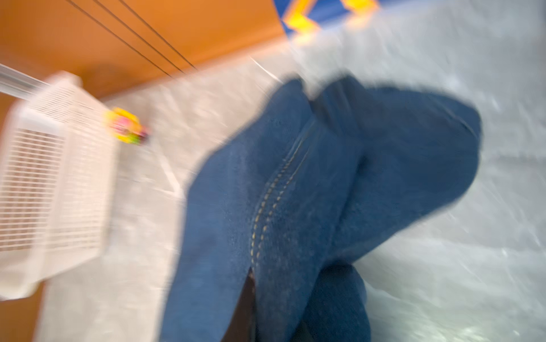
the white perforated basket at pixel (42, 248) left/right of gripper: left
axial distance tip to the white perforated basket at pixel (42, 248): 14 centimetres
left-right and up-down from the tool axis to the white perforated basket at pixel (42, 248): left: 32 centimetres, down: 14 centimetres
